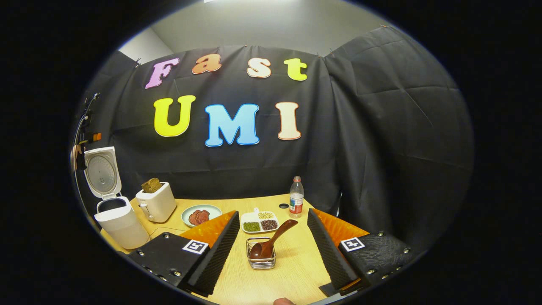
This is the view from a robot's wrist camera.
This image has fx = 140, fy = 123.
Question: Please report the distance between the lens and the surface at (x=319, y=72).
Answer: 946 millimeters

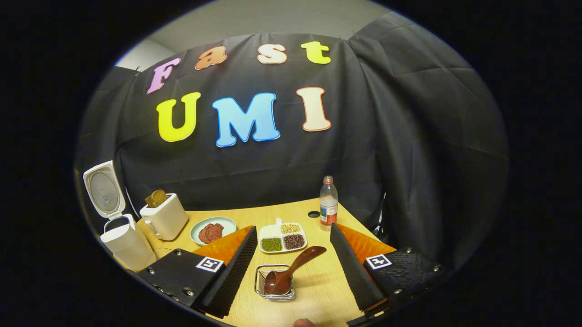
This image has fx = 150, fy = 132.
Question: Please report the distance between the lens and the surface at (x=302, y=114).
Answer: 750 millimeters

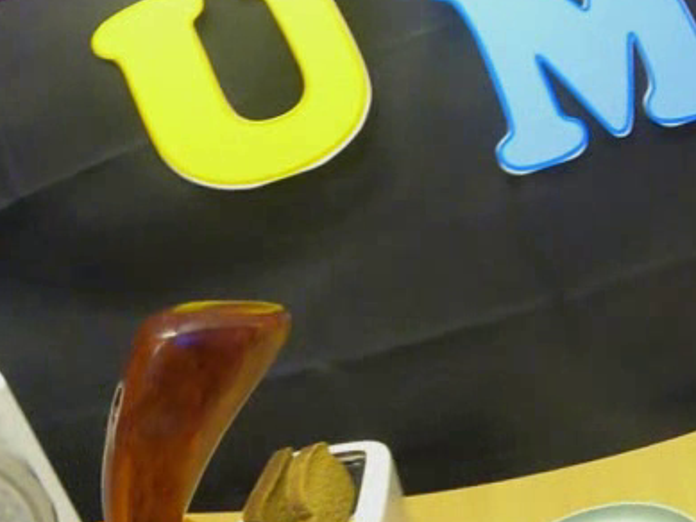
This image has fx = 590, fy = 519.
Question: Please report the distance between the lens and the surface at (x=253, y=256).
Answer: 739 millimeters

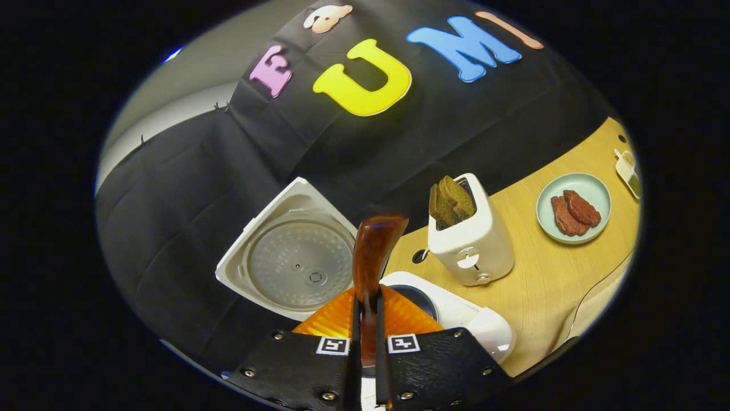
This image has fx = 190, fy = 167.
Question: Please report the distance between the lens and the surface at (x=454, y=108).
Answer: 469 millimeters

